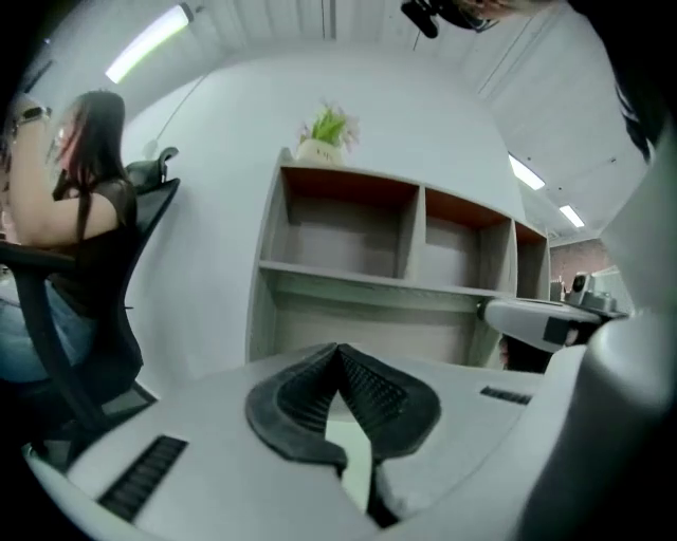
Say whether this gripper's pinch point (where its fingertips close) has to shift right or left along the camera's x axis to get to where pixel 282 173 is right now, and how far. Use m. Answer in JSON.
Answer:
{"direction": "left", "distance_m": 0.130}

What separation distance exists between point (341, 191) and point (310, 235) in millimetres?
138

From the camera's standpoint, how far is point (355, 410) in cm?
8.6

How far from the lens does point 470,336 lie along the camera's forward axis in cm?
41.0

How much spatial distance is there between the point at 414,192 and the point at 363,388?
38.0 centimetres

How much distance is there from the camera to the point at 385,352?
400 mm

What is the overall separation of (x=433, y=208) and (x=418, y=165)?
0.687 feet

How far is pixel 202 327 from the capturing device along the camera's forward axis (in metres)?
0.392

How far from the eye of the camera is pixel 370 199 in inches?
15.43

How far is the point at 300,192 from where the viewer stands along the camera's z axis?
402 mm

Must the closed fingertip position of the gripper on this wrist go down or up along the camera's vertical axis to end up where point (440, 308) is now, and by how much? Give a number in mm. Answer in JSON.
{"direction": "down", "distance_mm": 62}

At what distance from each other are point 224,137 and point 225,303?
2.185 ft

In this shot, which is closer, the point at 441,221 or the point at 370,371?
the point at 370,371

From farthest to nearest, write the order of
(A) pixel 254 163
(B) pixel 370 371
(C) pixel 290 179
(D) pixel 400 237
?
(A) pixel 254 163
(D) pixel 400 237
(C) pixel 290 179
(B) pixel 370 371

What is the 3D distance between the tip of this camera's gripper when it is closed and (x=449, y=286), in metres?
0.274

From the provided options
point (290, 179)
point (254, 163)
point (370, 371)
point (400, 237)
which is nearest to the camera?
point (370, 371)

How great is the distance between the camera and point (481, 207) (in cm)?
31.2

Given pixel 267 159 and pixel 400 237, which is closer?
pixel 400 237

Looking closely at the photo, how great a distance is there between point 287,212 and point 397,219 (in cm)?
30.0

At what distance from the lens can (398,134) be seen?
470mm

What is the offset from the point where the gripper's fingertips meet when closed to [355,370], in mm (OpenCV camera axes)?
(2, 7, -26)

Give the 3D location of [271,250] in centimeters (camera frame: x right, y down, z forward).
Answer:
(-14.2, -3.7, 32.3)

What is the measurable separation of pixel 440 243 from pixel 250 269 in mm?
562

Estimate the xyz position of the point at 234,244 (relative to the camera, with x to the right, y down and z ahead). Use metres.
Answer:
(-0.307, -0.071, 0.421)

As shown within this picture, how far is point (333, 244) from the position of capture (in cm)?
41.8

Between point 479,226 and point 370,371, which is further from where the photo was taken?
point 479,226

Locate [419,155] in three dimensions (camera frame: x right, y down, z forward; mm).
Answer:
(290, -402, 463)
